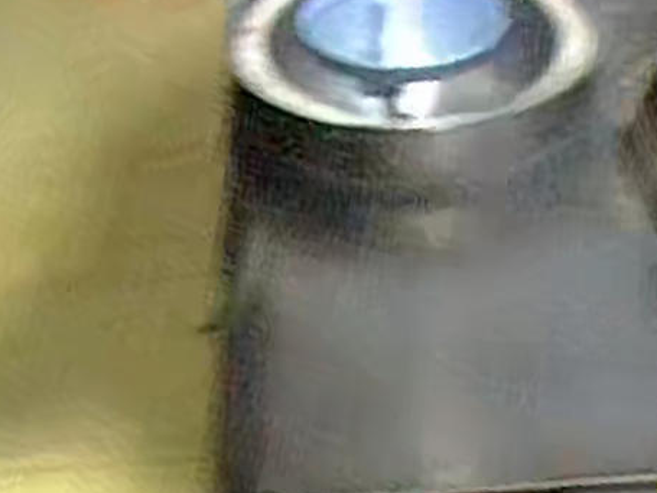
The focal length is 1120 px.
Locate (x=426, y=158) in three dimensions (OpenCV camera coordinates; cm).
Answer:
(7.0, -6.4, 80.8)

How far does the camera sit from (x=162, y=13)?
0.829 m

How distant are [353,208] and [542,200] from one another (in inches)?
5.43

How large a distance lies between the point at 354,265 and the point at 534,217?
14.3 centimetres

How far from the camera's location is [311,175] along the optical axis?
83.8 cm

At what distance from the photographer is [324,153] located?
2.721 feet

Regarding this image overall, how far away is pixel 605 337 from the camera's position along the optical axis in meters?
0.741

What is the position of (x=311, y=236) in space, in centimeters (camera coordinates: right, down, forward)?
(-1.4, -0.8, 85.6)

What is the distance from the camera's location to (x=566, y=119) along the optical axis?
2.755 feet

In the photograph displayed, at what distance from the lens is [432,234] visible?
2.741 ft

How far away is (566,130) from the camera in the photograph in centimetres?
84.0

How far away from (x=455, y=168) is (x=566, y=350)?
0.497ft

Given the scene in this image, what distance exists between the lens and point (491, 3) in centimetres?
105.3

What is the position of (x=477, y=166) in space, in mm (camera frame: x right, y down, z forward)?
(105, -57, 803)

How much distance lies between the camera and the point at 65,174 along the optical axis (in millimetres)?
671
